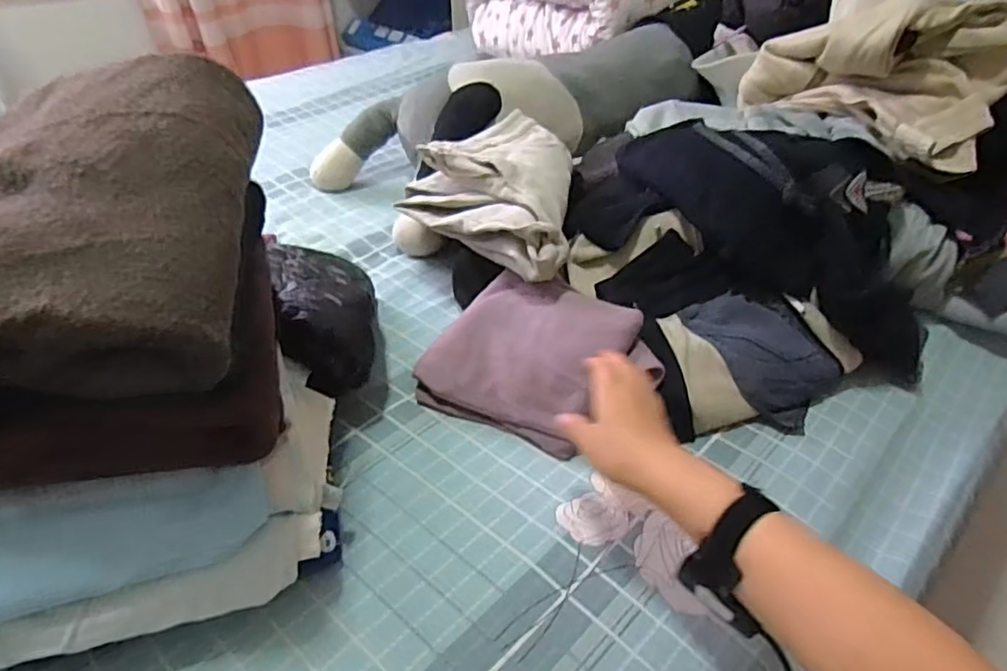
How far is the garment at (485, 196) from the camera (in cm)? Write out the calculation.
Opposite edges: (407, 183), (566, 263)
Real size: about 22.8 cm
Size in the image = sqrt((566 - 407)^2 + (263 - 183)^2) = 178 px
Focal length: about 610 px
Depth = focal length * real size / size in the image = 610 * 22.8 / 178 = 78.1 cm
